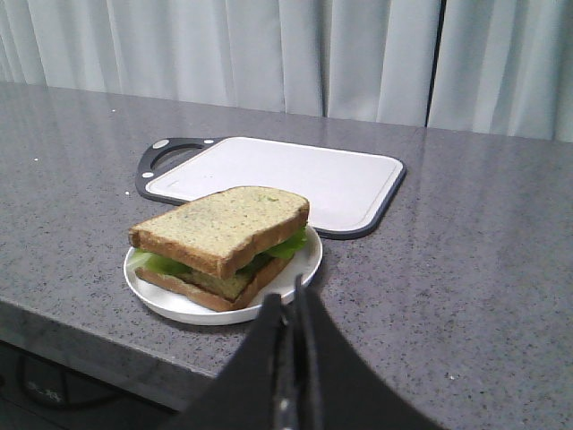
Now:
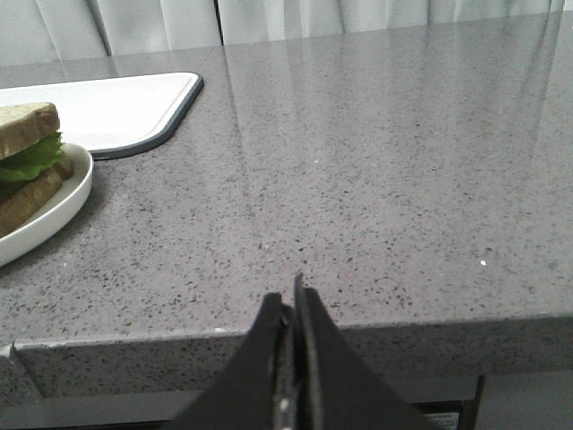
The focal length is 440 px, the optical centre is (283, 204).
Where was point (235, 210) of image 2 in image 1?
[427, 328]
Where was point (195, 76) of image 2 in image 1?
[400, 165]
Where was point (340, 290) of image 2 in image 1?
out of view
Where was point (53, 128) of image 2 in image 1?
[305, 220]
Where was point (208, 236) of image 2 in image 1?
[403, 348]
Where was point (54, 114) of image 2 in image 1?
[308, 210]
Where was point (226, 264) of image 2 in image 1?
[416, 381]
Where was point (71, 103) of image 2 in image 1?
[297, 168]
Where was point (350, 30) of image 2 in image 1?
[560, 137]
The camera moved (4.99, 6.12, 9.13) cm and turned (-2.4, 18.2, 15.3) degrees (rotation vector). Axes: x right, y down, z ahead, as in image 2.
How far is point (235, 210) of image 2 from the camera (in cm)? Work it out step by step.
Same point in image 1: (427, 328)
Lens distortion: small
With the camera's turn undone = (427, 328) rotated by (2.4, -18.2, -15.3) degrees = (306, 280)
Shift in x = 306 - 235 = 71 px
Pixels from centre = 306 - 283 = 23 px
Depth = (focal length × move right - pixels from centre × move ahead) / shift = (440 × 4.99 - 23 × 9.13) / 71 = (2195.6 - 209.99) / 71 = 1985.61 / 71 = 28.0 cm
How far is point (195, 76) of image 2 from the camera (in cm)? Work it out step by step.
Same point in image 1: (400, 165)
Lens distortion: small
With the camera's turn undone = (400, 165) rotated by (2.4, -18.2, -15.3) degrees = (243, 137)
Shift in y = 137 - 76 = 61 px
Pixels from centre = 137 - 204 = -67 px
Depth = (focal length × move down - pixels from centre × move ahead) / shift = (440 × 6.12 - (-67) × 9.13) / 61 = (2692.8 - (-611.71)) / 61 = 3304.51 / 61 = 54.2 cm
